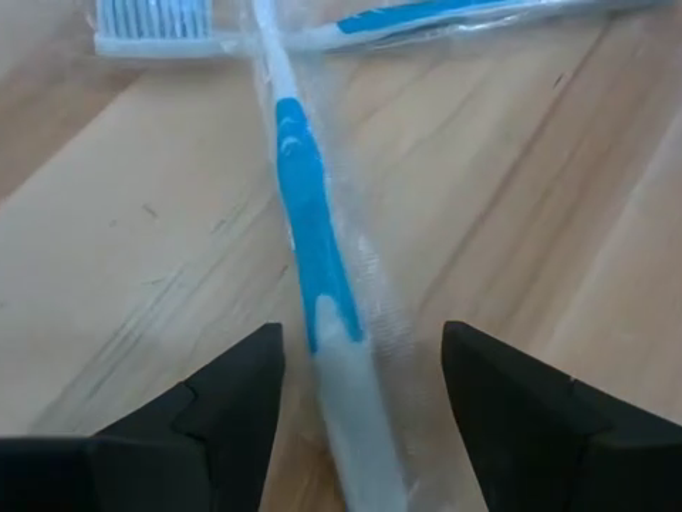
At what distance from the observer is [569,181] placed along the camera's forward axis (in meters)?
0.136

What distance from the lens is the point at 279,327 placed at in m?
0.102

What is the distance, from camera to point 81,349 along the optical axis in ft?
0.337

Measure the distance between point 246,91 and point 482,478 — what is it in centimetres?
11.0

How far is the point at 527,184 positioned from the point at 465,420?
0.237 feet

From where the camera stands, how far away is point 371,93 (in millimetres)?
134

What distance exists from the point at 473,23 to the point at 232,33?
0.239 feet

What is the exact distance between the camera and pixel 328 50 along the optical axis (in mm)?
135

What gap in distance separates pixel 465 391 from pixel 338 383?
1.12 inches

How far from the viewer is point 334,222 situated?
0.121 metres

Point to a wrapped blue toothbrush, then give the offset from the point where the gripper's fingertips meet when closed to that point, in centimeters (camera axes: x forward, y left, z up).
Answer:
[311, 226], offset (-0.1, 1.3, 2.7)

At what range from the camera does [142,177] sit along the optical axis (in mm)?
116

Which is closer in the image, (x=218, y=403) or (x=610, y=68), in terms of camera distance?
(x=218, y=403)

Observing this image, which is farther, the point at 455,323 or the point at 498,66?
the point at 498,66

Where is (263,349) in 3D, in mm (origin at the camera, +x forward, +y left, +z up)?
(88, 15, -18)

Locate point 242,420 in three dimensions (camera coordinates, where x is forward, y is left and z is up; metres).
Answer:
(0.070, 0.015, -0.025)

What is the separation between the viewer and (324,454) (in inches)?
4.12

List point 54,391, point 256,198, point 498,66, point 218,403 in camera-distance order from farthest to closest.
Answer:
point 498,66 → point 256,198 → point 54,391 → point 218,403
